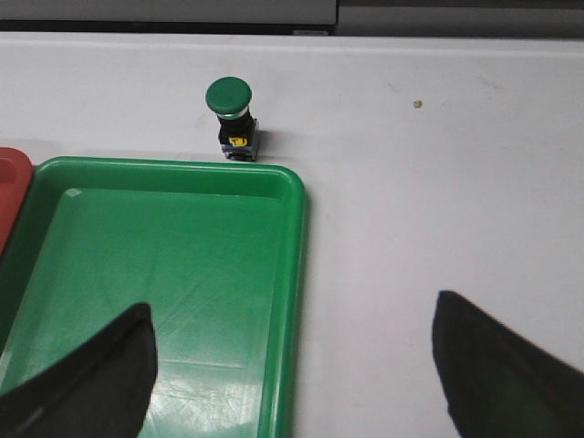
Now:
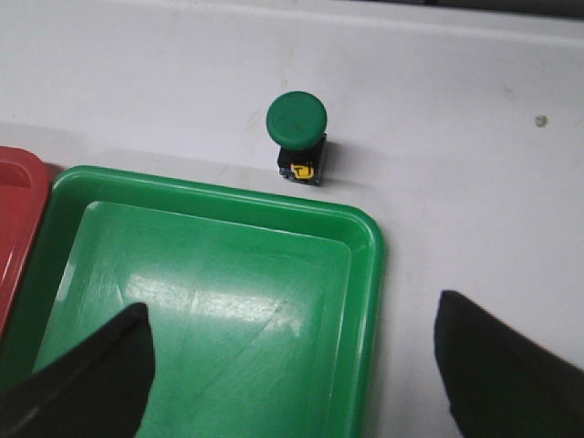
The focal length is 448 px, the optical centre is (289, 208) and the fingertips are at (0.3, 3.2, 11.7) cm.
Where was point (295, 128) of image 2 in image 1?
[227, 99]
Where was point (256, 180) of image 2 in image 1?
[204, 158]
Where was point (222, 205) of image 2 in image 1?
[176, 177]
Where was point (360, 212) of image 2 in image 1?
[286, 169]
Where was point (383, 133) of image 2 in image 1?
[303, 121]
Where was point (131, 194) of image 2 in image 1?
[101, 178]
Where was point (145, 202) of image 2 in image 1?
[112, 183]
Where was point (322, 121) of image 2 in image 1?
[248, 93]
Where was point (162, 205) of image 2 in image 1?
[127, 185]
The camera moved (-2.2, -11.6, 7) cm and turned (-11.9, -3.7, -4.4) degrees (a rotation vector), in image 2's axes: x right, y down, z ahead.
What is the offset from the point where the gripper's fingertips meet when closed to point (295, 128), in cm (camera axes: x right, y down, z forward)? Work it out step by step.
In image 1: (227, 99)
Lens distortion: small
Without the rotation = (227, 99) rotated by (11.9, 3.7, 4.4) degrees = (266, -9)
Parallax in y = -9 − 128 = -137 px
Pixels from centre = -9 − 208 = -217 px
Depth = (focal length × move down − pixels from centre × move ahead) ÷ parallax = (448 × (-11.6) − (-217) × 7) ÷ (-137) = (-5196.8 − (-1519)) ÷ (-137) = -3677.8 ÷ (-137) = 26.8 cm
Right of the camera = (x − centre x) × depth ÷ focal length = (295 − 289) × 26.8 ÷ 448 = 0.4 cm
Down from the camera = (y − centre y) × depth ÷ focal length = (128 − 208) × 26.8 ÷ 448 = -4.8 cm
Offset = (right, down, depth) − fingertips = (0.4, -4.8, 26.8) − (0.3, 3.2, 11.7) = (0.1, -8.0, 15.1) cm
Between the fingers? no
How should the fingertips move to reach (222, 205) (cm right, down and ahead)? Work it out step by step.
In image 1: (176, 177)
Lens distortion: small
Without the rotation = (176, 177) rotated by (11.9, 3.7, 4.4) degrees = (209, 74)
Parallax in y = 74 − 205 = -131 px
Pixels from centre = 74 − 208 = -134 px
Depth = (focal length × move down − pixels from centre × move ahead) ÷ parallax = (448 × (-11.6) − (-134) × 7) ÷ (-131) = (-5196.8 − (-938)) ÷ (-131) = -4258.8 ÷ (-131) = 32.5 cm
Right of the camera = (x − centre x) × depth ÷ focal length = (222 − 289) × 32.5 ÷ 448 = -4.9 cm
Down from the camera = (y − centre y) × depth ÷ focal length = (205 − 208) × 32.5 ÷ 448 = -0.2 cm
Offset = (right, down, depth) − fingertips = (-4.9, -0.2, 32.5) − (0.3, 3.2, 11.7) = (-5.2, -3.4, 20.8) cm
Between the fingers? no
